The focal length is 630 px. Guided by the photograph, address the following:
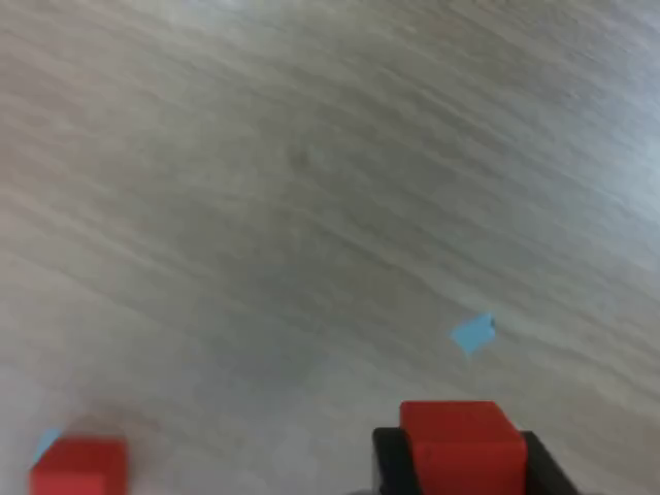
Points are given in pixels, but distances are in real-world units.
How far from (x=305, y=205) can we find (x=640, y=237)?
0.381 ft

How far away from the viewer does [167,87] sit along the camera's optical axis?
20.4 cm

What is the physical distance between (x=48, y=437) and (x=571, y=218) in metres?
0.203

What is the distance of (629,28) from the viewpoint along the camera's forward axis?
203mm

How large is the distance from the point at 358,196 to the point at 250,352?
6.9 cm

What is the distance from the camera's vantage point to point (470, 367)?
0.231 meters

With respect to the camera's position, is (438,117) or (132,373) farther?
(132,373)

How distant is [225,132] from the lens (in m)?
0.208

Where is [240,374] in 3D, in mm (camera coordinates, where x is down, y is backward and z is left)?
(46, -230, 32)

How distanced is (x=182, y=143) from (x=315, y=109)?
0.045m

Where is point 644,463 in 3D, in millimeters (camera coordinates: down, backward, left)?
(81, -241, -119)

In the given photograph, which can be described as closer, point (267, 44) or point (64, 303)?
point (267, 44)

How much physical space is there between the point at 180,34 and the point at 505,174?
0.378 ft

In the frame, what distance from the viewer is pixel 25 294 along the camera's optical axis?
8.69 inches

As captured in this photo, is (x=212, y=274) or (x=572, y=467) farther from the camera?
(x=572, y=467)

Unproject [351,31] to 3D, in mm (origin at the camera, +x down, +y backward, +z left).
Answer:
(-69, -201, -7)

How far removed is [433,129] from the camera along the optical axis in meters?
0.209

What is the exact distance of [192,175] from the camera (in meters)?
0.211

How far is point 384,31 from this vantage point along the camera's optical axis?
201mm

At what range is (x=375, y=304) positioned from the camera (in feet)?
0.735

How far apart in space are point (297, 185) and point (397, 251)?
1.64 inches
